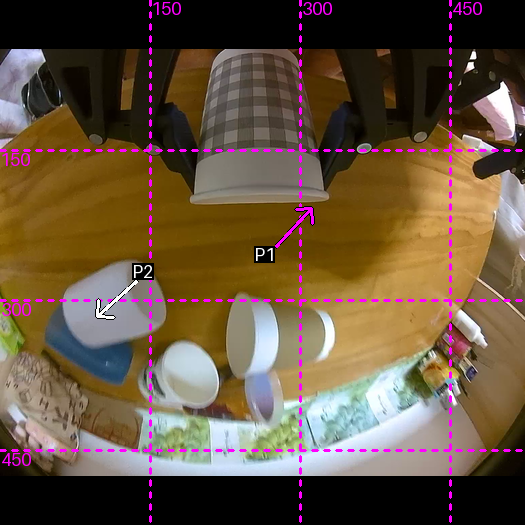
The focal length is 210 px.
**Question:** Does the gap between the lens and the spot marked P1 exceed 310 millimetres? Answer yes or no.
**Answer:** no

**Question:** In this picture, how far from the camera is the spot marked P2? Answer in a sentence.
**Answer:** Along the camera's viewing axis, the spot marked P2 is 119 millimetres out.

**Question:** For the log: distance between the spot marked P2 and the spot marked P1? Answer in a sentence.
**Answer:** The estimated distance from the spot marked P1 to the spot marked P2 is 192 millimetres.

